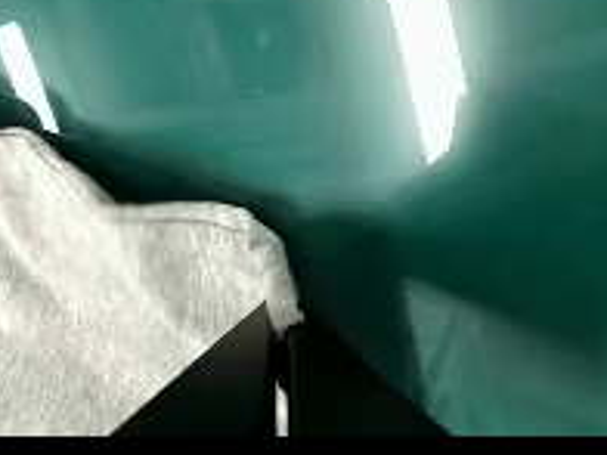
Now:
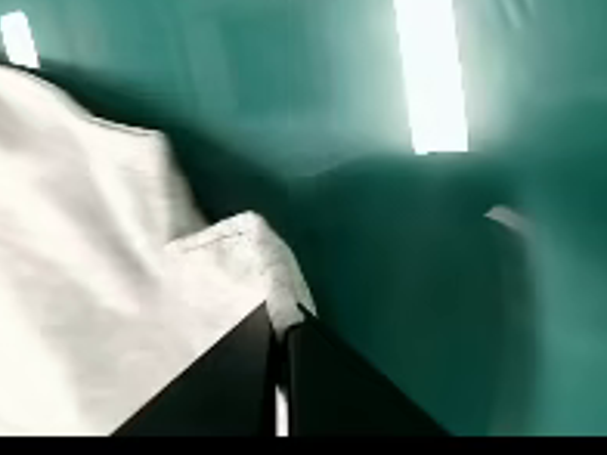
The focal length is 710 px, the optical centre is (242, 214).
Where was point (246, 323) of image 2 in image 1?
on the gripper
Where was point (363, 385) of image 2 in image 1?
on the gripper
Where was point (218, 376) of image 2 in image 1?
on the gripper
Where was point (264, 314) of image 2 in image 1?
on the gripper
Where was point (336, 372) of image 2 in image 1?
on the gripper
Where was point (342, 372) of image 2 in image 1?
on the gripper
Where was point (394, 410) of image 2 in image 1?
on the gripper
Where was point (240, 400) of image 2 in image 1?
on the gripper
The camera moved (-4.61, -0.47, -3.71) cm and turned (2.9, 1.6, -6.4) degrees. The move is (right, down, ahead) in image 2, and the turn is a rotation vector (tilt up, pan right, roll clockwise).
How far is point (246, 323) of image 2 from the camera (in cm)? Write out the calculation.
In image 1: it moves with the camera, so can't triangulate
Depth by eye ~ 15.0 cm
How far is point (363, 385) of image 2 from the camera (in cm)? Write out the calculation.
In image 1: it moves with the camera, so can't triangulate
Depth by eye ~ 11.9 cm
